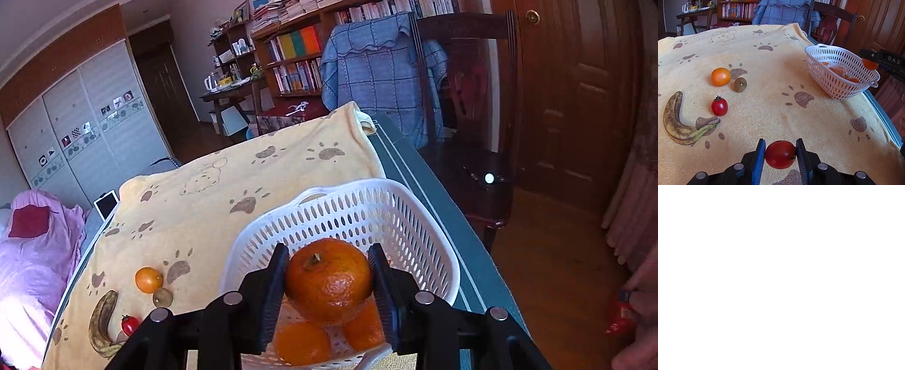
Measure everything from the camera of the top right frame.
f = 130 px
**Question:** Before the grasp: does the kiwi at [740, 84] fit within a 10 mm grip aperture?
[A] No
[B] Yes
**Answer:** A

**Question:** Estimate depth: the small tomato at [719, 107].
[A] 187 mm
[B] 106 mm
**Answer:** A

